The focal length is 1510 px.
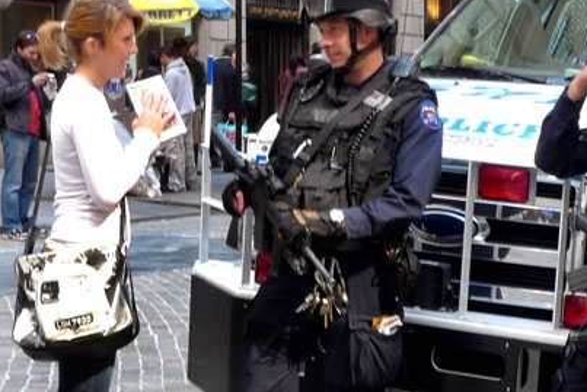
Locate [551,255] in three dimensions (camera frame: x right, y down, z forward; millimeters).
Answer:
(886, 205, 5170)

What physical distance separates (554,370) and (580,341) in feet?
1.35

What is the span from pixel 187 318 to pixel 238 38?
11.2 meters

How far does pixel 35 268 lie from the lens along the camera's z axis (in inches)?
183

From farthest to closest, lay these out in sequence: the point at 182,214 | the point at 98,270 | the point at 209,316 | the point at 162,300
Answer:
the point at 182,214, the point at 162,300, the point at 209,316, the point at 98,270

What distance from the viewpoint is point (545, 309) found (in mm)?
5199

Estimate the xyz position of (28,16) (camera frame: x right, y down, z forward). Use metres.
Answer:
(-3.90, -2.63, 22.54)

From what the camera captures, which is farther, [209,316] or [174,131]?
[209,316]

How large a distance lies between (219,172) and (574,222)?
64.2ft

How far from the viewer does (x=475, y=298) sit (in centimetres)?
533

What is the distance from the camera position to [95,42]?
4.79 m

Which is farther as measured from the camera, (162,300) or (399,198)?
(162,300)

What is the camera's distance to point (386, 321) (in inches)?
196

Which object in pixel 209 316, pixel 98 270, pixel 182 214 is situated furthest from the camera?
pixel 182 214

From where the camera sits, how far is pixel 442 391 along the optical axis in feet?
17.2

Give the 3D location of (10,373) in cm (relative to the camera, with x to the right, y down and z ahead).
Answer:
(-155, 98, 833)

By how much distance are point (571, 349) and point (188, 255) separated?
29.1ft

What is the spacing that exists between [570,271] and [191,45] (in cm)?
1651

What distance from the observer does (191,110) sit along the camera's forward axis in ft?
64.3

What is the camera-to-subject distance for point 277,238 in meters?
4.89

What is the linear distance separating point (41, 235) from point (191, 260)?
1853mm

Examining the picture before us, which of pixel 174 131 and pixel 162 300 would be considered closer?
pixel 174 131

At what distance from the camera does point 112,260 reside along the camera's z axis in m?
4.72
